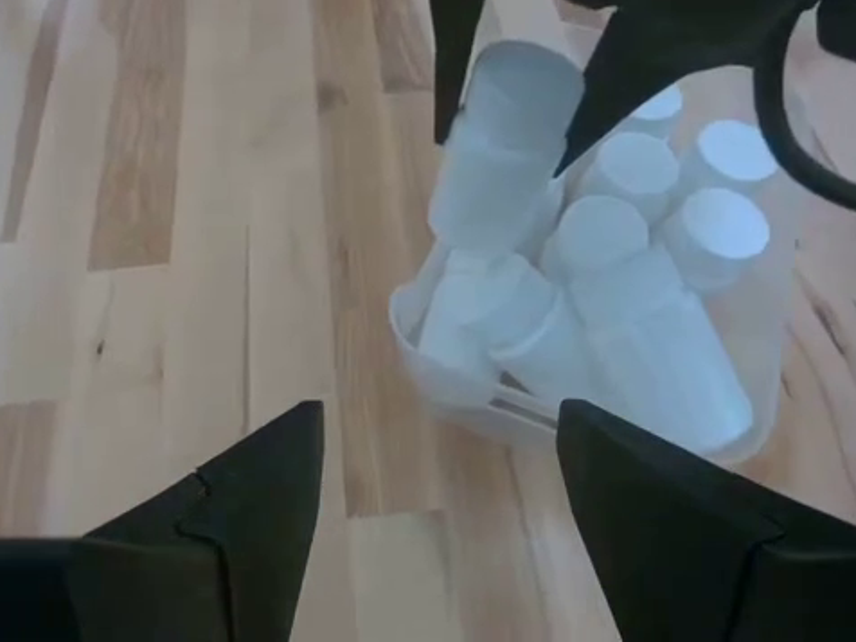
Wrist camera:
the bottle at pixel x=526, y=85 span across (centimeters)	4
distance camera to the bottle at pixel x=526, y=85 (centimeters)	19
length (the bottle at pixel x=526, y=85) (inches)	3
